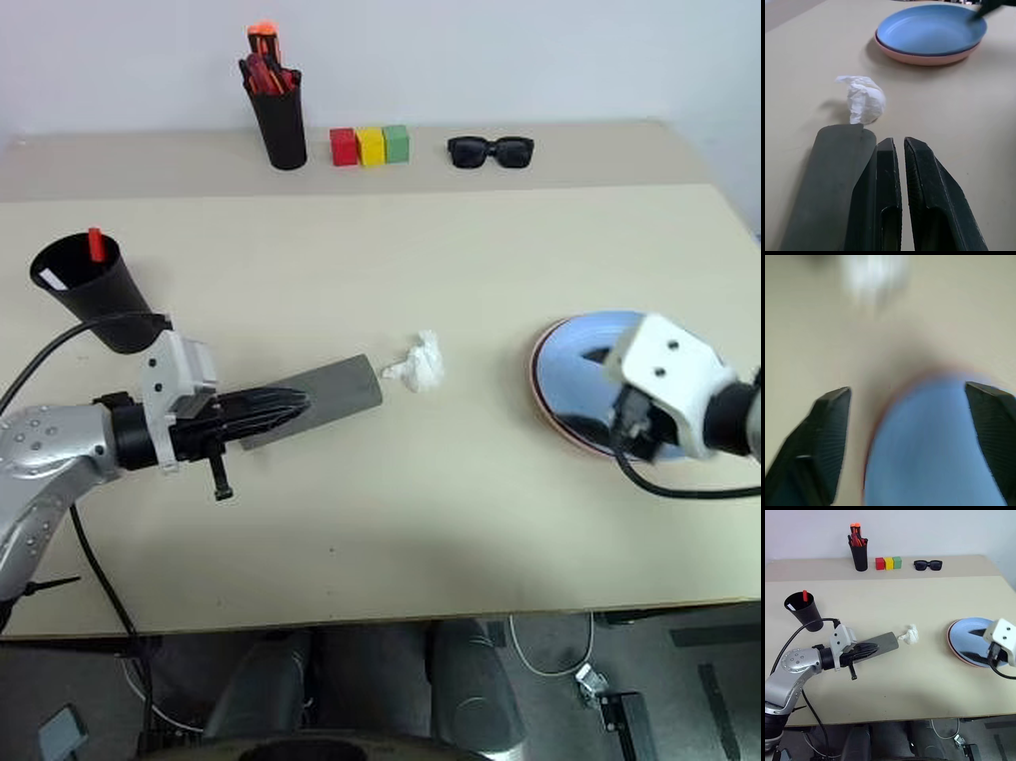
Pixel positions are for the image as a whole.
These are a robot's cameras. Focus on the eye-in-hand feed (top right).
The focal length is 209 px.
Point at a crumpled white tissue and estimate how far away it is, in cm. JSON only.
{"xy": [863, 99], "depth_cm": 22.9}
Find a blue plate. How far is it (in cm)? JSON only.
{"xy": [932, 29], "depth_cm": 39.5}
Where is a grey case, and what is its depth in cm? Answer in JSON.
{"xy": [830, 177], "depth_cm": 16.9}
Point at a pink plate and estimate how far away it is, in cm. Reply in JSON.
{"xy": [921, 57], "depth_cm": 30.7}
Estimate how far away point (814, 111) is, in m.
0.268
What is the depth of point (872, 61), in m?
0.345
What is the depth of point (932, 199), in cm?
6.0
